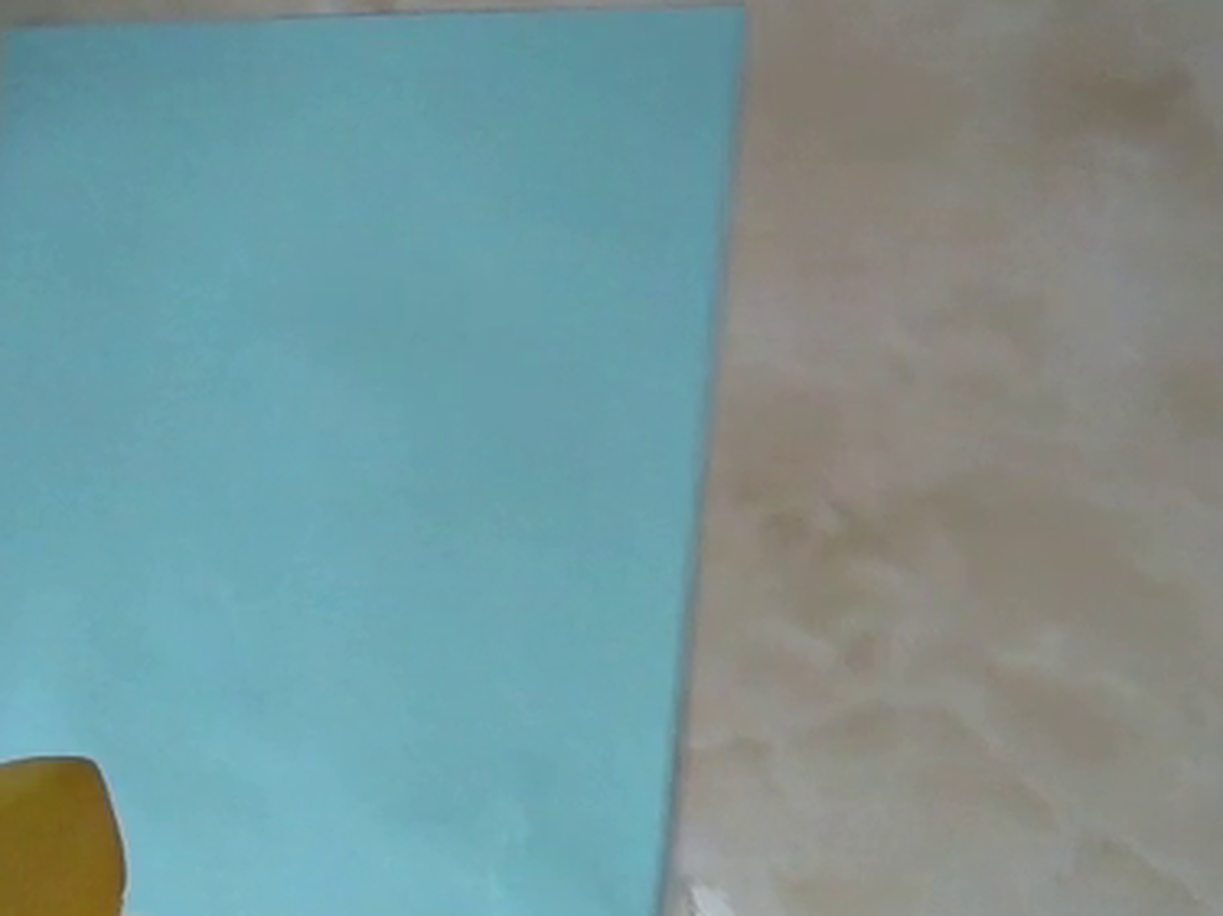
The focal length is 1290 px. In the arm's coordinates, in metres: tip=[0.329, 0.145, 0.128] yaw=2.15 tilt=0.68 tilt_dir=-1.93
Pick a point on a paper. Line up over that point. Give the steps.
Paper: pixel (350, 295)
Going straight down, the gripper lands at: (1053, 623)
Error right in the picture ~ -0.139 m
Error up in the picture ~ 0.058 m
Picture right, in the arm's axes = (cos(yaw), sin(yaw)) = (cos(2.15), sin(2.15)) = (-0.547, 0.837)
Picture up, in the arm's axes = (-sin(yaw), cos(yaw)) = (-0.837, -0.547)
Move = error right * picture right + error up * picture up = -0.139 * (-0.547, 0.837) + 0.058 * (-0.837, -0.547) = (0.027, -0.148) m
New position = tip + move = (0.329, 0.145) + (0.027, -0.148) = (0.356, -0.003) m
Distance to move = sqrt(0.027**2 + (-0.148)**2) = 0.150 m
Lined up to begin with (within 0.02 m)? 0.150 >= 0.02, so no
